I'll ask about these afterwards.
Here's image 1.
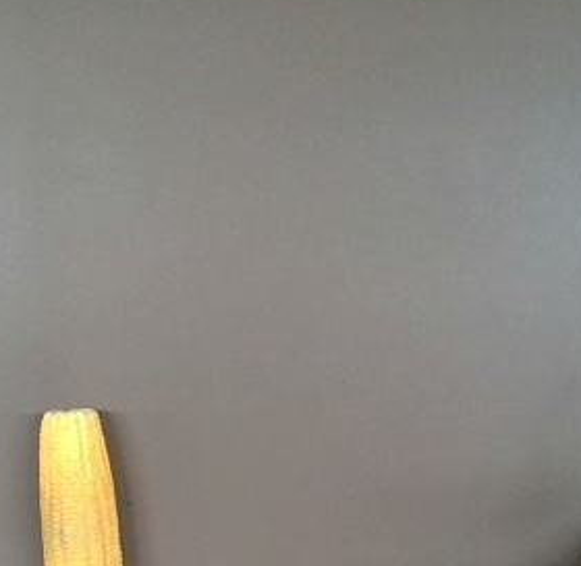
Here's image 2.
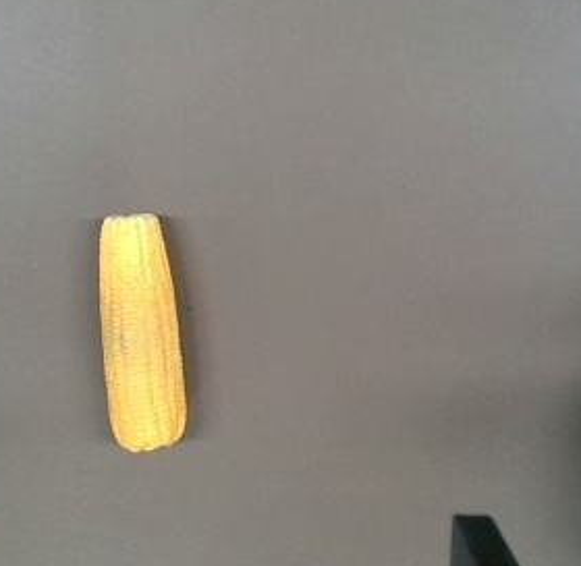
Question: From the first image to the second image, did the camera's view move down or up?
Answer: down

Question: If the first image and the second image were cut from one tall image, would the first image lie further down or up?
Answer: up

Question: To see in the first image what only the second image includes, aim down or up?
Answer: down

